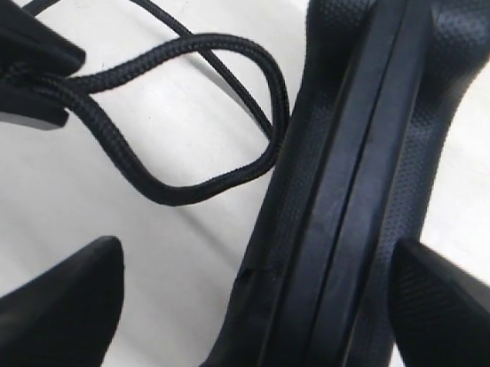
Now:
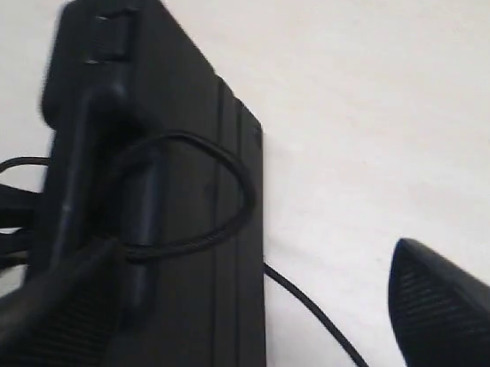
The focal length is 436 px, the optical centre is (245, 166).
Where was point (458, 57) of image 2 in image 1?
out of view
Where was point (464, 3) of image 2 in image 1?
out of view
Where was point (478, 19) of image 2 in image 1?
out of view
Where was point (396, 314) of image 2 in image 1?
on the gripper
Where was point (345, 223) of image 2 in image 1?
[461, 248]
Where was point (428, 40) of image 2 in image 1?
out of view
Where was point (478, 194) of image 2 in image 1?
out of view
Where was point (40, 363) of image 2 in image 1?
on the gripper
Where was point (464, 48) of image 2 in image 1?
out of view
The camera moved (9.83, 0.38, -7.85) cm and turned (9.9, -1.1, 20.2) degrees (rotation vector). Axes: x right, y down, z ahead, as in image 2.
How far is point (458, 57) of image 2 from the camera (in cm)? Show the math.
In image 1: out of view, so can't triangulate
Estimated depth ≈ 44.2 cm
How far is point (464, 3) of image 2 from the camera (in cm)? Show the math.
In image 1: out of view, so can't triangulate
Estimated depth ≈ 46.4 cm
